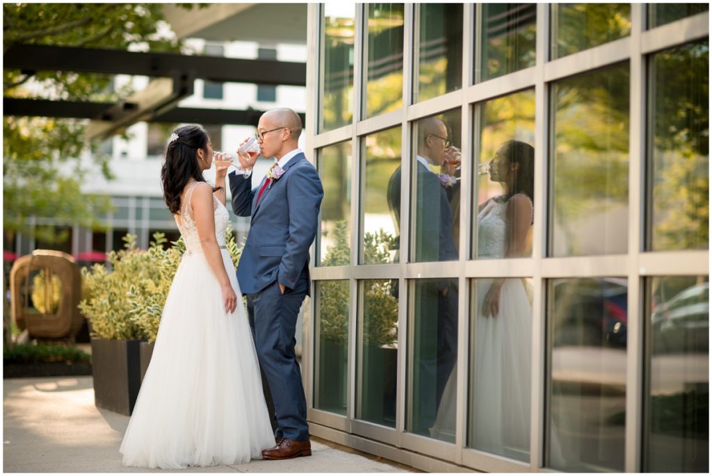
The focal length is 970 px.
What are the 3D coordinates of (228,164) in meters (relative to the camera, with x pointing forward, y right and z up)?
(6.38, -0.83, 0.48)

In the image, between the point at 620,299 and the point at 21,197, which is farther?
the point at 21,197

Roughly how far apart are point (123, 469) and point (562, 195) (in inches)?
115

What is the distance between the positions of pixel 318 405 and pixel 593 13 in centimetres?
361

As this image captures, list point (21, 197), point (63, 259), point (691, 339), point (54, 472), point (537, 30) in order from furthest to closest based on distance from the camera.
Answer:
point (21, 197) → point (63, 259) → point (54, 472) → point (537, 30) → point (691, 339)

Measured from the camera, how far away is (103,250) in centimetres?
4678

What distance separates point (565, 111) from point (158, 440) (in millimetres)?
2943

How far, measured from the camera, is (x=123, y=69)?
40.7 ft

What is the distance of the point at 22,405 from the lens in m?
9.09

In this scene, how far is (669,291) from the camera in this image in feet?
12.5

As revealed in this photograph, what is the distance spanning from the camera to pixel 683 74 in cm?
379

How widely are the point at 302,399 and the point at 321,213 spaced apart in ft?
5.11

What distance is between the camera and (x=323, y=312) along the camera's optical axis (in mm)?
6859

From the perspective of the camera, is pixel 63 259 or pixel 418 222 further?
pixel 63 259

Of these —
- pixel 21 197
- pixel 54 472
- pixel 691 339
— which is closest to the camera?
pixel 691 339

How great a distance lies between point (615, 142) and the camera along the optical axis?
4070 millimetres

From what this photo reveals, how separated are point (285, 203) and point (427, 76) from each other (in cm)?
115

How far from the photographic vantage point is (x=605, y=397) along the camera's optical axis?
4074 millimetres

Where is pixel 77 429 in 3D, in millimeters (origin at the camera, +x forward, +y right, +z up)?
(7391, -2112, -1455)

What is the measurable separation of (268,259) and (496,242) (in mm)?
1595

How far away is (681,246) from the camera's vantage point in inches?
148

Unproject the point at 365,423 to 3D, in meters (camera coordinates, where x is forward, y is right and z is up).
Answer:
(6.10, 0.06, -1.16)
